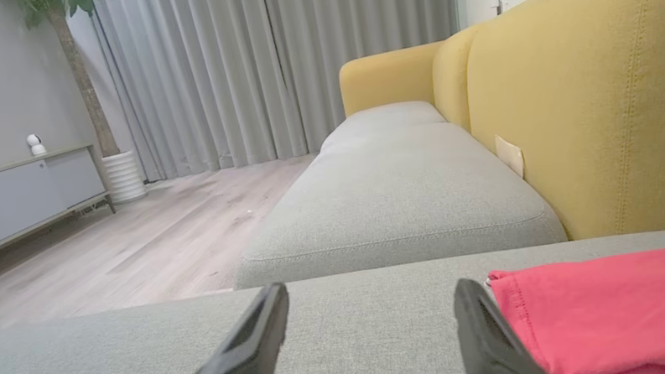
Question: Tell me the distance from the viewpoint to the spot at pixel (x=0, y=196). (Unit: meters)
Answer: 2.28

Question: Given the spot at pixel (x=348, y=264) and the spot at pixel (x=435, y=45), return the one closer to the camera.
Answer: spot at pixel (x=348, y=264)

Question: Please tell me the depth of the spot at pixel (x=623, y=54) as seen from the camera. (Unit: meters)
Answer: 0.51

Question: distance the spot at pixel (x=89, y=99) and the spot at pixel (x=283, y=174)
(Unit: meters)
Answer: 1.60

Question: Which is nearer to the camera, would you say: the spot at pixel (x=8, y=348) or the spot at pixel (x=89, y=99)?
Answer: spot at pixel (x=8, y=348)

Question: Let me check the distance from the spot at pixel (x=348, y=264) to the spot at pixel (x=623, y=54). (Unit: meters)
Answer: 0.46

